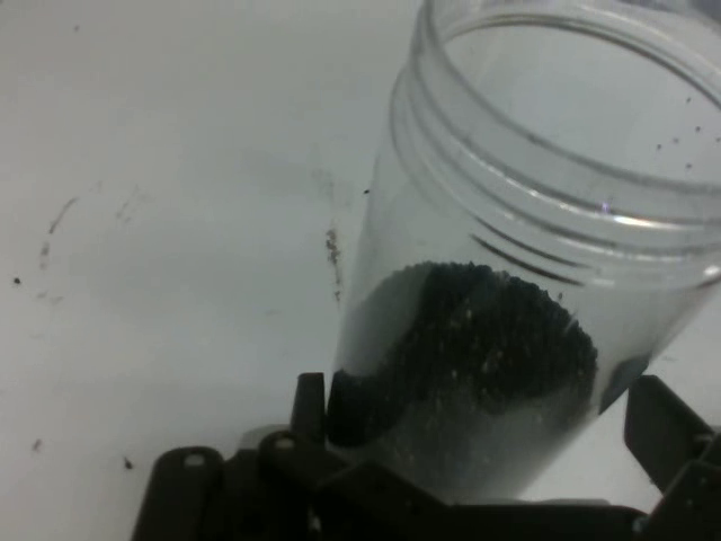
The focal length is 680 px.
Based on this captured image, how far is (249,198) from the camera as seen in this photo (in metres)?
0.32

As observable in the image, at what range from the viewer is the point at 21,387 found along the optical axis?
0.25 m

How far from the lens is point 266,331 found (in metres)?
0.28

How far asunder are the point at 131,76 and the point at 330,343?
18.8 cm

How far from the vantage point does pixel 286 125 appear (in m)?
0.35

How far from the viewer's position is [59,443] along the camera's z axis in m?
0.24

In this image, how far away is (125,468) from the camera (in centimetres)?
23.5

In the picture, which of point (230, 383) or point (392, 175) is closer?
point (230, 383)

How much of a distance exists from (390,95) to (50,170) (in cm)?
17.7

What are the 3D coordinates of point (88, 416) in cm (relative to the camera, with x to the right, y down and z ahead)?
(-9.7, 5.2, 24.5)

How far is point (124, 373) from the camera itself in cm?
25.7

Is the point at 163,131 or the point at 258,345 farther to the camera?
the point at 163,131

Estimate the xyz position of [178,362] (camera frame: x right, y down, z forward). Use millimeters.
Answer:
(-70, 35, 262)

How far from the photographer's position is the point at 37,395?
0.25 meters

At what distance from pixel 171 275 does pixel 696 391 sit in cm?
22.4

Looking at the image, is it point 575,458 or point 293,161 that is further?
point 293,161

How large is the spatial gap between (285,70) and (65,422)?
22.1 cm
